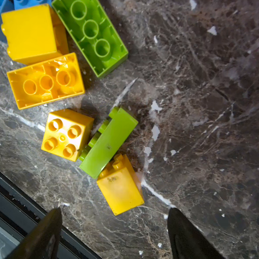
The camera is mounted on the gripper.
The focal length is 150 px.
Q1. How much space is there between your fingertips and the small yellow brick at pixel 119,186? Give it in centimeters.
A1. Around 4 centimeters to the small yellow brick at pixel 119,186.

